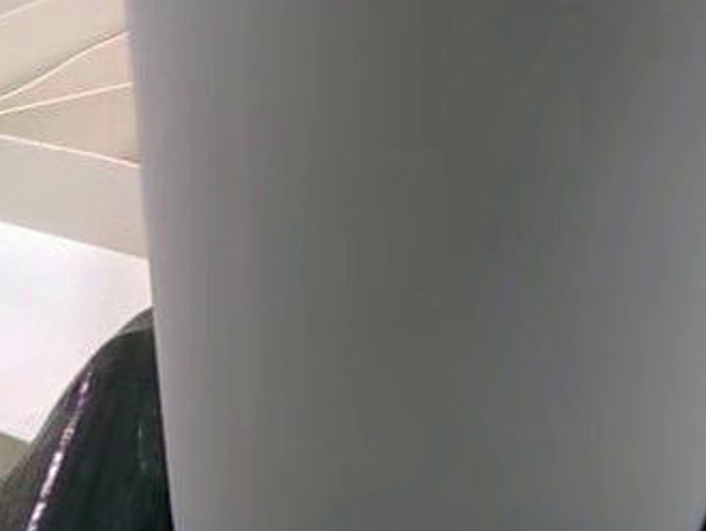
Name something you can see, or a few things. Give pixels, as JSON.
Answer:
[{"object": "tube", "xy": [480, 210]}]

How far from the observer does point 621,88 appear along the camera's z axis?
0.05 meters

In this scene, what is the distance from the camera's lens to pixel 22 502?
2.34 inches

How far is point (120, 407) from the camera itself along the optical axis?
6.5 cm

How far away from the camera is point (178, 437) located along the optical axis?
2.28 inches

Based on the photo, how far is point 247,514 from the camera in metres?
0.05

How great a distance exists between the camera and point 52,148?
28.1 cm

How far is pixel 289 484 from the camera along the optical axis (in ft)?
0.17
